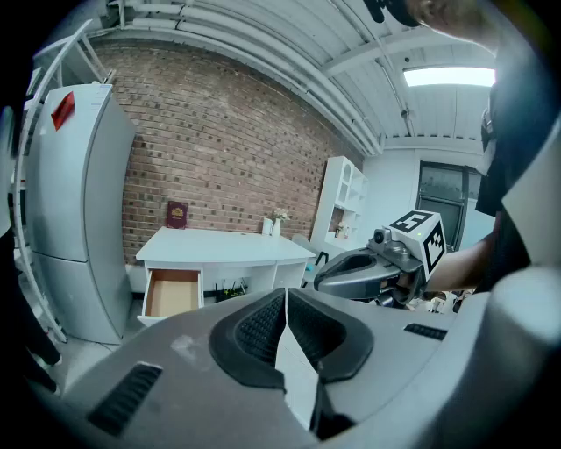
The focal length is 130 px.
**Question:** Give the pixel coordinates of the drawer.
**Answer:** x=173, y=293

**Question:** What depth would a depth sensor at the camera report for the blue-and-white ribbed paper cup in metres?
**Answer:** This photo doesn't show any blue-and-white ribbed paper cup.

